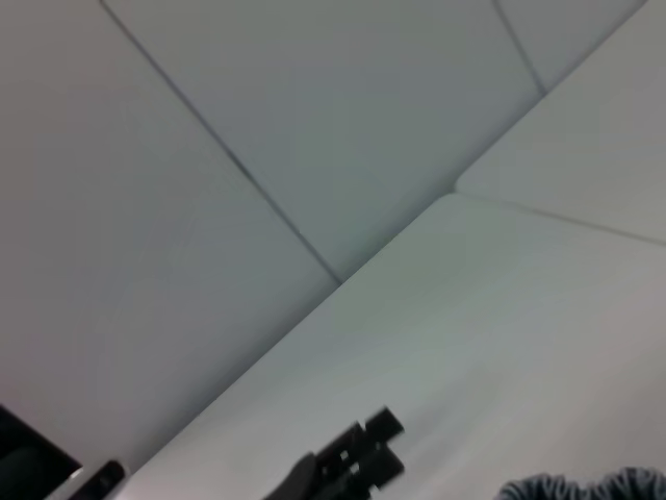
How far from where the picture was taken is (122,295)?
73.9 cm

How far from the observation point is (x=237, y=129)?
2.422ft

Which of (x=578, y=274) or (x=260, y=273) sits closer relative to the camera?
(x=578, y=274)

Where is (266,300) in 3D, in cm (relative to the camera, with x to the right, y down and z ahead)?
(-9.5, 6.4, 81.5)

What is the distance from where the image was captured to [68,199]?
2.252ft

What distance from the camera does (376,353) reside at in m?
0.666

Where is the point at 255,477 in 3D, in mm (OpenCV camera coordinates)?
(-84, 225, 632)

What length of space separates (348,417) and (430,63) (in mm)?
462

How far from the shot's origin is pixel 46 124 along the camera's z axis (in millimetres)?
659

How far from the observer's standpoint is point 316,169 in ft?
2.599

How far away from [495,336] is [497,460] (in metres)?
0.131

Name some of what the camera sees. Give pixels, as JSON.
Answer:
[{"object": "gathered waist", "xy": [584, 488]}]

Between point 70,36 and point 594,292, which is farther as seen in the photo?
point 70,36

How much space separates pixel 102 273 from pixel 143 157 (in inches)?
5.52

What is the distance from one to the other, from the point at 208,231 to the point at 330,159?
176 mm

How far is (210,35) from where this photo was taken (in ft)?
2.293

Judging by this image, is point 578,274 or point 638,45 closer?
point 578,274

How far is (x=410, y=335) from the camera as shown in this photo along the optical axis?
2.146ft
